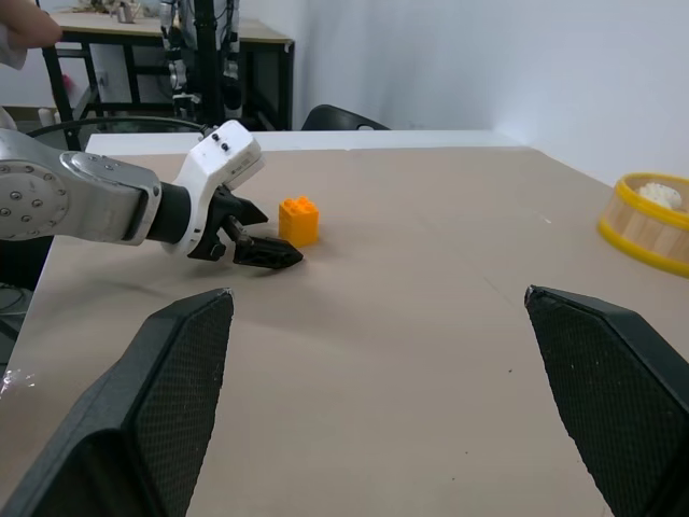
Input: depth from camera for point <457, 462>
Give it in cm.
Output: 23.8
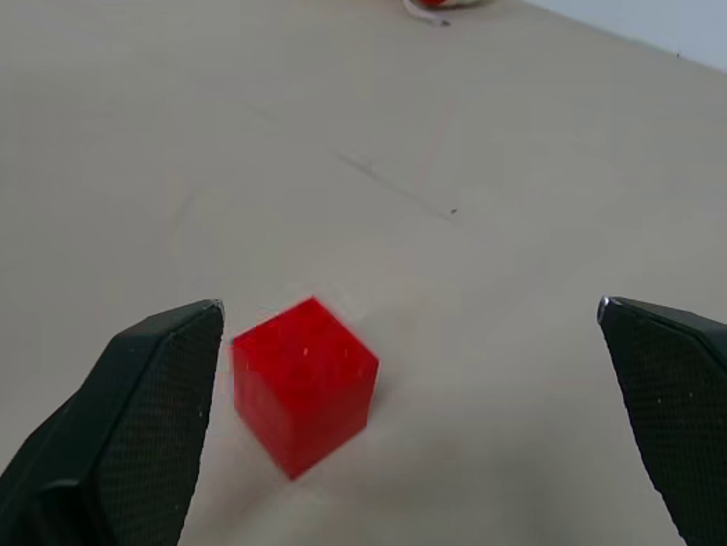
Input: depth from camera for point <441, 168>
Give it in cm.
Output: 28.4
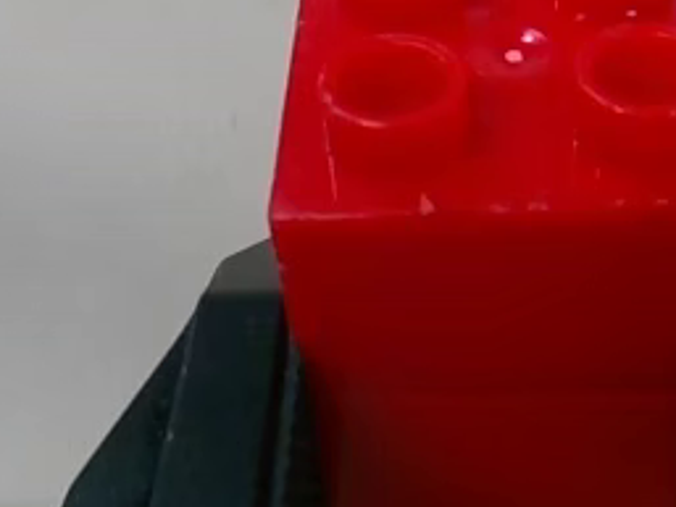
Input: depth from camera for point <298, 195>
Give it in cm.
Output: 6.6
